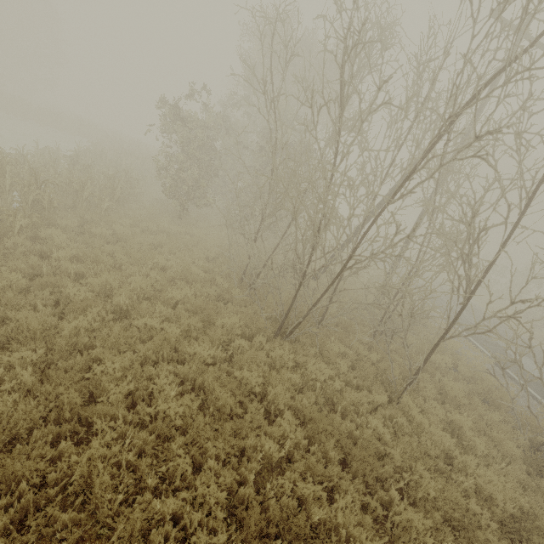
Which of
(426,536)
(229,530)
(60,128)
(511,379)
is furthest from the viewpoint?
(60,128)

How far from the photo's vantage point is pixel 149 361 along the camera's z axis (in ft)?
18.9

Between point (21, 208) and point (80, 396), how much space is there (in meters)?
7.81

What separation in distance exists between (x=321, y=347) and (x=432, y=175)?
17.9 feet

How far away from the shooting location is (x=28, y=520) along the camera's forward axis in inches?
118

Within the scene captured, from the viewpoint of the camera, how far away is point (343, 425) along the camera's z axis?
5.86 metres

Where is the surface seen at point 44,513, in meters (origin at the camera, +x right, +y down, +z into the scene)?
(-2.81, 2.98, 3.36)

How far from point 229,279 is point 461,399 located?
819 cm

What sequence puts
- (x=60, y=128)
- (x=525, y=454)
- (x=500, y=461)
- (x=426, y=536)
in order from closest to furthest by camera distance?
(x=426, y=536) → (x=500, y=461) → (x=525, y=454) → (x=60, y=128)

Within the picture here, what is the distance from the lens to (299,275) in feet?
26.0

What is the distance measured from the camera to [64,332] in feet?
17.0

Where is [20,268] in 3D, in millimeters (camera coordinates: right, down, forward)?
(-6334, -96, 6859)

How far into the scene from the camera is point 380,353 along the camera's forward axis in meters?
8.95

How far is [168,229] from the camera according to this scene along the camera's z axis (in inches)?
490

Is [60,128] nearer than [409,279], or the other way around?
[409,279]

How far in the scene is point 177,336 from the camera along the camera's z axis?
245 inches

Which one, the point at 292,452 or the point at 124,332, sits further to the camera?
the point at 124,332

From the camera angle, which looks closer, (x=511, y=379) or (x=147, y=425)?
(x=147, y=425)

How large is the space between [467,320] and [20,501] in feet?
64.9

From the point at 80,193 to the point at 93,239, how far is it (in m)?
2.67

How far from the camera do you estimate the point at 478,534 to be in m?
4.42

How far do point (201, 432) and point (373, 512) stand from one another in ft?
11.0

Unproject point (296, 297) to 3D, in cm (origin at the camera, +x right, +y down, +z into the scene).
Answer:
(71, 73, 794)
